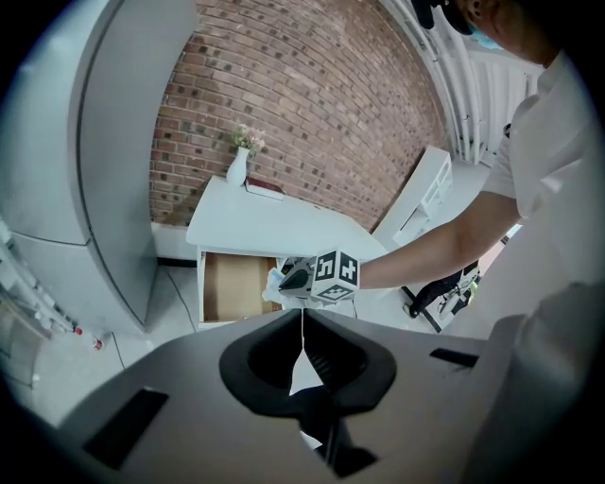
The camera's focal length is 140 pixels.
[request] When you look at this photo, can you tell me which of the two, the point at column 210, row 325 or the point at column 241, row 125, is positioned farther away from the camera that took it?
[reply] The point at column 241, row 125.
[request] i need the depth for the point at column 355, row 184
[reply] Approx. 130.9 cm.
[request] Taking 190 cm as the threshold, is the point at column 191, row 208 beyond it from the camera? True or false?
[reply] False.
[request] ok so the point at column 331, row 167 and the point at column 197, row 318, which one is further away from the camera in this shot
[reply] The point at column 331, row 167.
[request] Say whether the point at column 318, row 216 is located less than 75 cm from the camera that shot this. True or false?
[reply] False.
